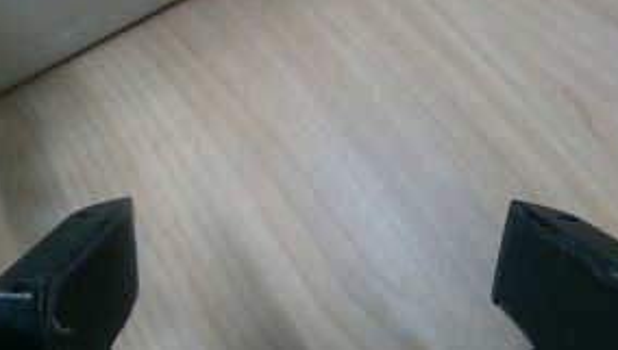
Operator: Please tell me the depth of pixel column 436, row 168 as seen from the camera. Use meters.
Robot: 0.162
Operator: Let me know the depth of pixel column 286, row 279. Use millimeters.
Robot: 142
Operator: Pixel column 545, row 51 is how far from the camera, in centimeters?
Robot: 18.9
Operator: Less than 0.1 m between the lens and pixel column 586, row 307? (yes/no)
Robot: Yes
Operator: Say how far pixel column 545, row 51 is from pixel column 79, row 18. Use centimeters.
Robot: 18.0
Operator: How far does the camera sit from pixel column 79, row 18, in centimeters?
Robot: 18.3
